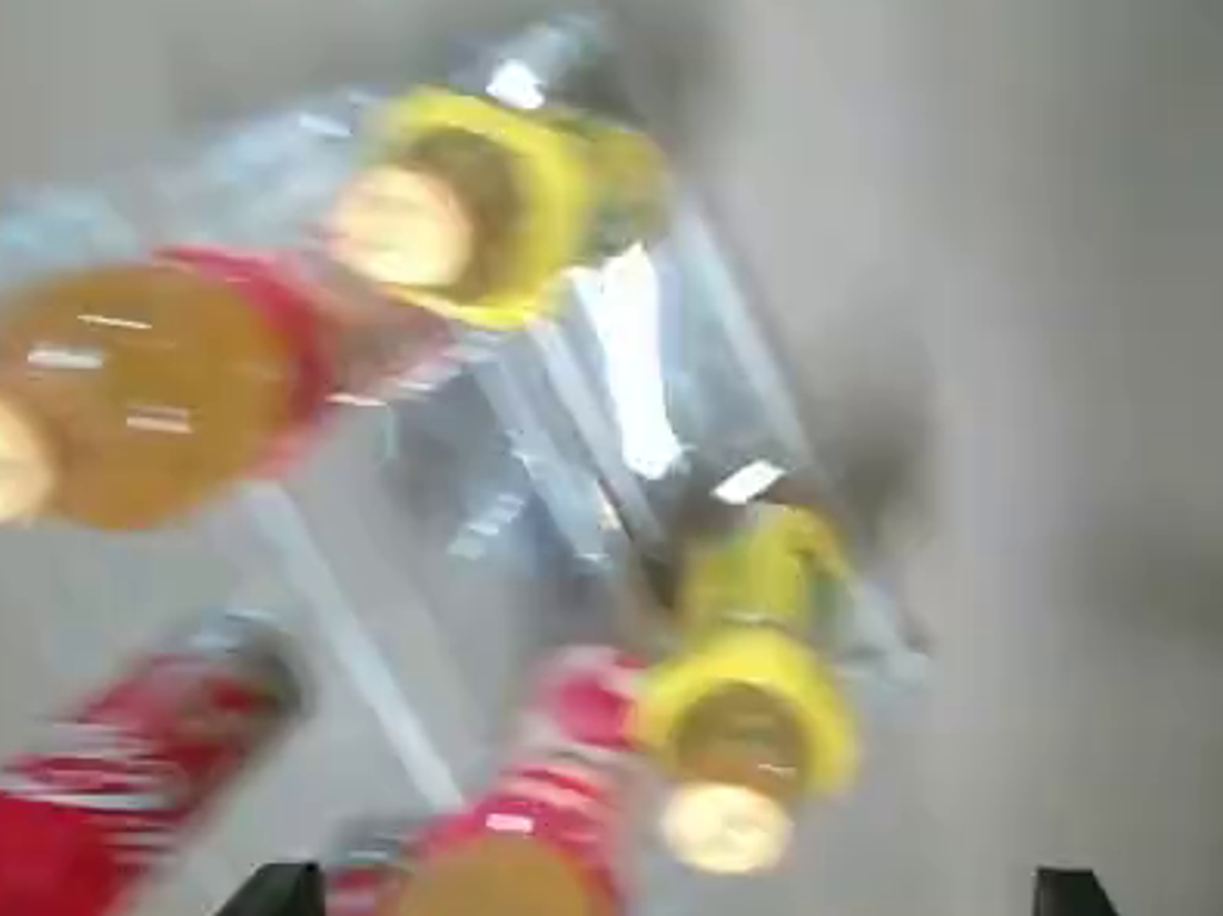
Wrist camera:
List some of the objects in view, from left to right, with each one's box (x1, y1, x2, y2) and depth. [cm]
- yellow bottle: [325, 87, 666, 328], 32.2 cm
- yellow bottle: [635, 501, 855, 873], 35.6 cm

